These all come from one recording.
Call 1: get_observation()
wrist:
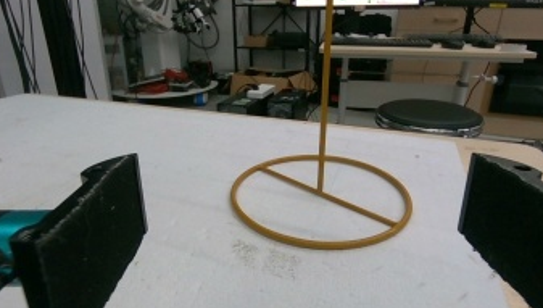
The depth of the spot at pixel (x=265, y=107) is 184.2 centimetres.
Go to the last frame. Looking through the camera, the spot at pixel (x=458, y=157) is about 39.7 centimetres away.
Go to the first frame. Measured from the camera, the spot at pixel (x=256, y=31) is 341.2 centimetres away.
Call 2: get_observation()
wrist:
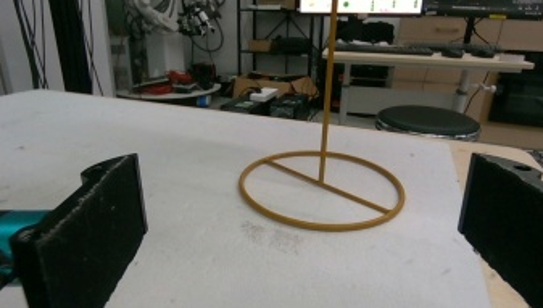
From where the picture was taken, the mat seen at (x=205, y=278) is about 22.3 centimetres away.
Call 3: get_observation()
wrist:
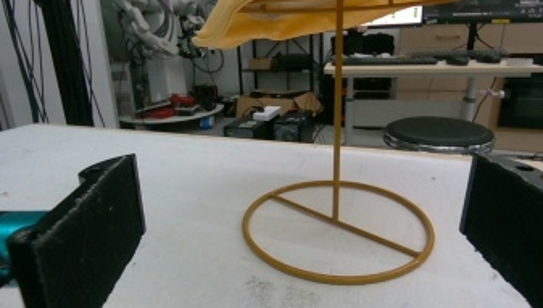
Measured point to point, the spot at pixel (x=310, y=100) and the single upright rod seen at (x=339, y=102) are 260.7 centimetres apart.
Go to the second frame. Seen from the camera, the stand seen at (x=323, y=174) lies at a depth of 33.8 centimetres.
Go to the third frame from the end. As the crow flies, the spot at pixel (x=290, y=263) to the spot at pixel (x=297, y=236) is 3.1 centimetres.
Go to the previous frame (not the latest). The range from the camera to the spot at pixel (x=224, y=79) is 340.8 centimetres.
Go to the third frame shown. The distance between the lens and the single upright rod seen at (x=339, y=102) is 26.9 centimetres.
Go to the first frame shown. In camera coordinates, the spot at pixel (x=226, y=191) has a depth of 32.6 centimetres.
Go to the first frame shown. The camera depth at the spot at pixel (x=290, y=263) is 23.3 centimetres.
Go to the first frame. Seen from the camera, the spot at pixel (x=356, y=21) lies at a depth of 180.6 centimetres.
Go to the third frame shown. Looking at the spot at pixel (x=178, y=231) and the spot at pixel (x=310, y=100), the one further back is the spot at pixel (x=310, y=100).
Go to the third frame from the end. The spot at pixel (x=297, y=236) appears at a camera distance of 26.1 centimetres.
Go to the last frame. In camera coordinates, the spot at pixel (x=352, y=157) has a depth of 45.7 centimetres.
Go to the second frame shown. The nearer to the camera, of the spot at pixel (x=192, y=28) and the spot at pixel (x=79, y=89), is the spot at pixel (x=79, y=89).
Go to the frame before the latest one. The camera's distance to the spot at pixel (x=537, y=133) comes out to 222.4 centimetres.
